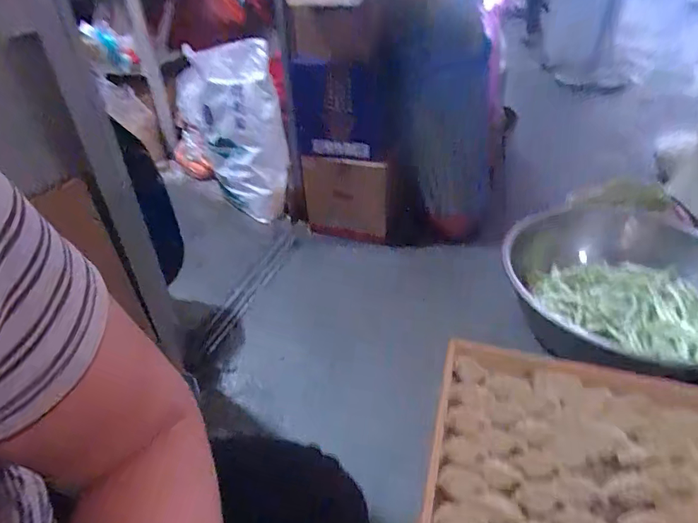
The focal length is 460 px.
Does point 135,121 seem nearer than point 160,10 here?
No

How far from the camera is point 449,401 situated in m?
0.514

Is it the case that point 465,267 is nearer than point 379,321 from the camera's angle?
Yes

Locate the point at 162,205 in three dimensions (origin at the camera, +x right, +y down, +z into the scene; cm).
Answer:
(-42.7, -12.8, 104.1)

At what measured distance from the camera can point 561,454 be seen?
480 millimetres

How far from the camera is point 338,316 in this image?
1.296 m

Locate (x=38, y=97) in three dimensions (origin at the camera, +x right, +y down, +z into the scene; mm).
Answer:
(-444, -234, 652)

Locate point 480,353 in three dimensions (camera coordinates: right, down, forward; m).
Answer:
(0.162, 0.113, 0.562)

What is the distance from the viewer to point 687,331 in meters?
1.023

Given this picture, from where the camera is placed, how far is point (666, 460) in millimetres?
473

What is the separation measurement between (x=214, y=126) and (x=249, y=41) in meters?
0.304

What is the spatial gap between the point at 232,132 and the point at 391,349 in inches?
34.13

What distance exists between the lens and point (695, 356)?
39.96 inches

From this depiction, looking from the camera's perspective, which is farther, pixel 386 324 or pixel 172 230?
pixel 386 324

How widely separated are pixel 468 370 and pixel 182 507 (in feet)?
1.251

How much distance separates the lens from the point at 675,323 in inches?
40.85

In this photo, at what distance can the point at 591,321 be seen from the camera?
107.7 centimetres

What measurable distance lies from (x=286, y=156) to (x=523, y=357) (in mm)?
1154

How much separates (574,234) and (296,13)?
894 millimetres

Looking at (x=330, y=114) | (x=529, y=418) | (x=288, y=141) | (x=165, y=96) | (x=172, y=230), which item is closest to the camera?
(x=529, y=418)

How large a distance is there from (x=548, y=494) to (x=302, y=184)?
123.8cm

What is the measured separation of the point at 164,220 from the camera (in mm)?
1047

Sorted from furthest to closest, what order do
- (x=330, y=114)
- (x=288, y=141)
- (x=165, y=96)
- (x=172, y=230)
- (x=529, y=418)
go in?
(x=165, y=96)
(x=288, y=141)
(x=330, y=114)
(x=172, y=230)
(x=529, y=418)
